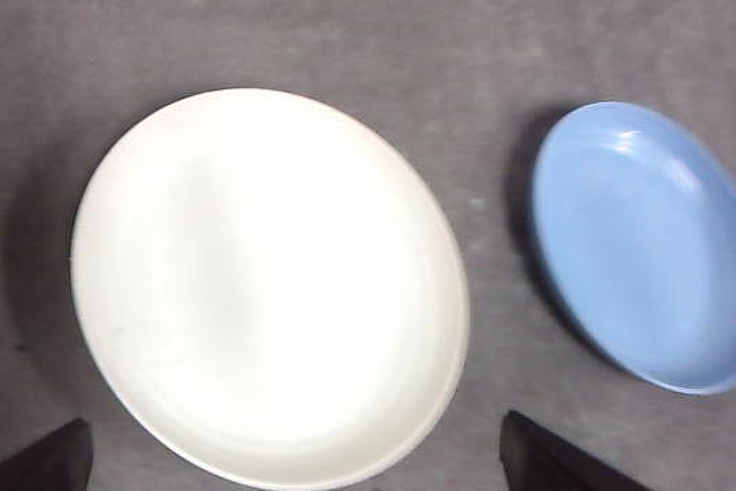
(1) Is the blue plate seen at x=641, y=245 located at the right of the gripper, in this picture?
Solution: yes
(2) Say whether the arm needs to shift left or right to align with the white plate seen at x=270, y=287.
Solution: left
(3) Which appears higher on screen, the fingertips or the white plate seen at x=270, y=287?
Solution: the white plate seen at x=270, y=287
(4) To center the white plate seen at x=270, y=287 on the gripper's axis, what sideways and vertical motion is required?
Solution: left: 0.016 meters, down: 0.049 meters
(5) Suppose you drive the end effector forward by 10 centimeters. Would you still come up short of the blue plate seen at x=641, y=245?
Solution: yes
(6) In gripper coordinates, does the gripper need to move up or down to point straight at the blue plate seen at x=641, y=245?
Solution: down
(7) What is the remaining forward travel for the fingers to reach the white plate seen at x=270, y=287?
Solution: roughly 0.207 meters
